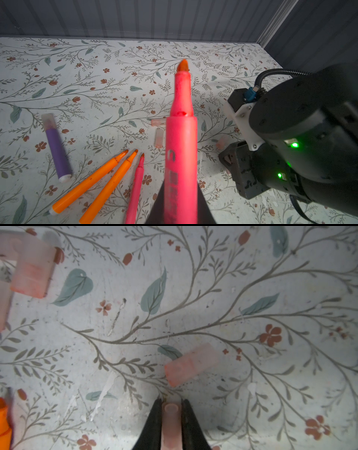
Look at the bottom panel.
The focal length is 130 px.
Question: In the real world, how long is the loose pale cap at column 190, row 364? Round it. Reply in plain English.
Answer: About 4cm.

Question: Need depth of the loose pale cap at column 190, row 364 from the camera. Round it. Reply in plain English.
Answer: It's about 9cm away.

